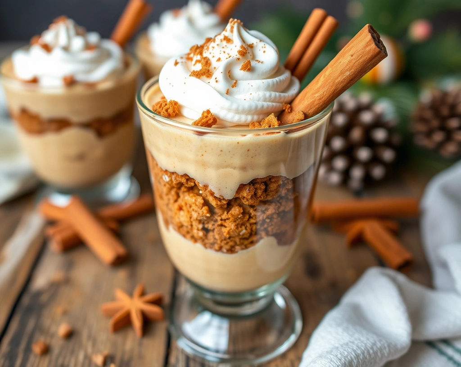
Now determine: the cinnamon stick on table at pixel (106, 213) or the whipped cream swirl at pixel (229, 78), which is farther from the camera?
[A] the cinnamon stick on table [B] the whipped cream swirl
A
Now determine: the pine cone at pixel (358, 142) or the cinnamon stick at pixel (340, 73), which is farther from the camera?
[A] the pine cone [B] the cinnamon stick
A
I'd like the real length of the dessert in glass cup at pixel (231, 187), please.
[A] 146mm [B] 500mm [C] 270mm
A
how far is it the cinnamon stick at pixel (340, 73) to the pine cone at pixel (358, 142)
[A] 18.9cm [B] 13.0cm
A
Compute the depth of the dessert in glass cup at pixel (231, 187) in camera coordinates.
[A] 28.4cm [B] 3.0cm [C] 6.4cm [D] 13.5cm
A
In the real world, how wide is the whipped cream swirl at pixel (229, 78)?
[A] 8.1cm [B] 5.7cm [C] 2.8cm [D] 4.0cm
B
